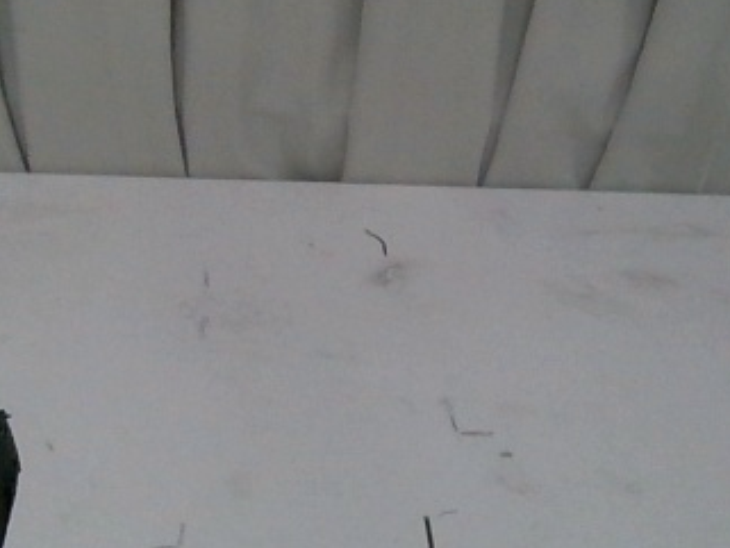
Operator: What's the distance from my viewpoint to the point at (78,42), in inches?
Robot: 23.8
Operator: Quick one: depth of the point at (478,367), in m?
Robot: 0.530
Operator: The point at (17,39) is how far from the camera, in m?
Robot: 0.600
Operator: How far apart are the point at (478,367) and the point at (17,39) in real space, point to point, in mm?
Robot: 378
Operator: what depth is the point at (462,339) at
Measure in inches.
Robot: 21.6
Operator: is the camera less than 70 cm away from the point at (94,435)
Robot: Yes.
